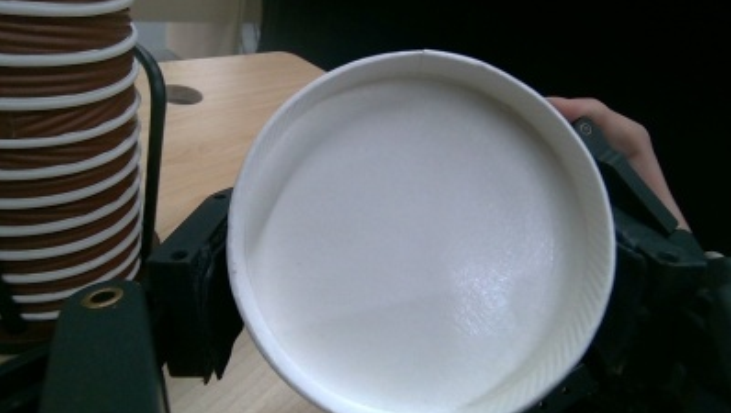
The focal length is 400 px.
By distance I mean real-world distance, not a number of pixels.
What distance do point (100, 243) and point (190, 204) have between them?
0.381 feet

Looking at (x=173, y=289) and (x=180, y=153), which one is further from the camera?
(x=180, y=153)

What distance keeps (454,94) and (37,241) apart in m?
0.177

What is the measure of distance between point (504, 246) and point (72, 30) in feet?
0.501

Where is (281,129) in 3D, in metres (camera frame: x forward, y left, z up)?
(0.078, 0.016, 0.015)

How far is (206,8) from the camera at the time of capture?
1.662 meters

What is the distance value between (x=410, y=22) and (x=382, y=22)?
0.351 ft

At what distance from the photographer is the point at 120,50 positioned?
0.151 m

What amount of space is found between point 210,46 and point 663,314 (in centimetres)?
215.5

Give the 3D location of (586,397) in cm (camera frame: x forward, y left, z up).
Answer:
(13.5, -7.4, -6.4)

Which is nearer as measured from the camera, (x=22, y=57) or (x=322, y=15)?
(x=22, y=57)

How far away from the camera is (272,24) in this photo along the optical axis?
58.72 inches

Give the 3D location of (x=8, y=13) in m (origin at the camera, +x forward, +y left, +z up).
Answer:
(0.116, 0.107, 0.058)

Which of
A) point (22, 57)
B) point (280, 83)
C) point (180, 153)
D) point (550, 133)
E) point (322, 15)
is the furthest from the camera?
point (322, 15)

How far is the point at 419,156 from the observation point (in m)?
0.089

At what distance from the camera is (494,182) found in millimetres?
88

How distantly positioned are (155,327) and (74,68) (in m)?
0.117

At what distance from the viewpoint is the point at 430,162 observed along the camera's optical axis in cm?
8.9

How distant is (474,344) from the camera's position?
80mm

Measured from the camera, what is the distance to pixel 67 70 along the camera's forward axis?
0.445 feet

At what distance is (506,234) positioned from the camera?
0.086 meters

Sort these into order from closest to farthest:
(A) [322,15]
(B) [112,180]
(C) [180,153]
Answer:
(B) [112,180], (C) [180,153], (A) [322,15]

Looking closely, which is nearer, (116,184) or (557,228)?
(557,228)
